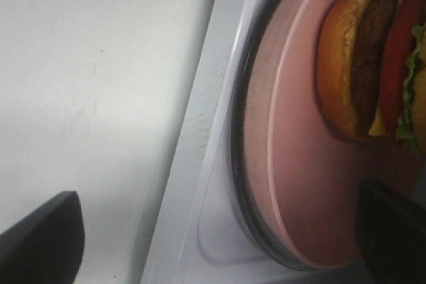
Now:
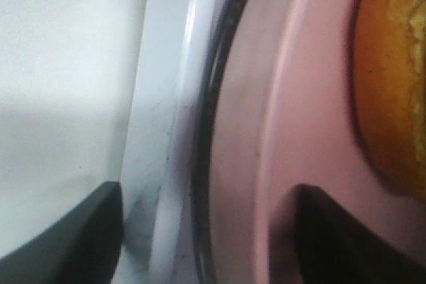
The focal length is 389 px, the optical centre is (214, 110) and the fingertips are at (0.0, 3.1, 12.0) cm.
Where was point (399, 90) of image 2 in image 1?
[337, 69]
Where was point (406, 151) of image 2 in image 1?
[338, 101]
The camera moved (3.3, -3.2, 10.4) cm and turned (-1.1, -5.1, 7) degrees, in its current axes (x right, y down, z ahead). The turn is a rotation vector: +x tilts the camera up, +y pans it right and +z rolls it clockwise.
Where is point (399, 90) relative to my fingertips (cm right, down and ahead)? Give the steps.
Same point in image 1: (337, 69)
Lens distortion: small
With the camera's turn undone = (337, 69) rotated by (1.1, 5.1, -7) degrees = (370, 43)
Parallax in y = 43 - 90 = -47 px
Pixels from centre = 43 - 110 = -67 px
Depth = (focal length · move down - pixels from centre · move ahead) / parallax = (389 · (-3.2) - (-67) · 10.4) / (-47) = (-1244.8 - (-696.8)) / (-47) = -548 / (-47) = 11.7 cm
Right of the camera = (x - centre x) · depth / focal length = (399 - 214) · 11.7 / 389 = 5.6 cm
Down from the camera = (y - centre y) · depth / focal length = (90 - 110) · 11.7 / 389 = -0.6 cm
Offset = (right, down, depth) - fingertips = (5.6, -0.6, 11.7) - (0.0, 3.1, 12.0) = (5.6, -3.7, -0.3) cm
Would closing now pinch that exact spot? no
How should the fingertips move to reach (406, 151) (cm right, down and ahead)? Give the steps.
Same point in image 1: (338, 101)
Lens distortion: small
With the camera's turn undone = (338, 101) rotated by (1.1, 5.1, -7) degrees = (375, 75)
Parallax in y = 75 - 151 = -76 px
Pixels from centre = 75 - 110 = -35 px
Depth = (focal length · move down - pixels from centre · move ahead) / parallax = (389 · (-3.2) - (-35) · 10.4) / (-76) = (-1244.8 - (-364)) / (-76) = -880.8 / (-76) = 11.6 cm
Right of the camera = (x - centre x) · depth / focal length = (406 - 214) · 11.6 / 389 = 5.7 cm
Down from the camera = (y - centre y) · depth / focal length = (151 - 110) · 11.6 / 389 = 1.2 cm
Offset = (right, down, depth) - fingertips = (5.7, 1.2, 11.6) - (0.0, 3.1, 12.0) = (5.7, -1.9, -0.4) cm
Would closing now pinch that exact spot? no
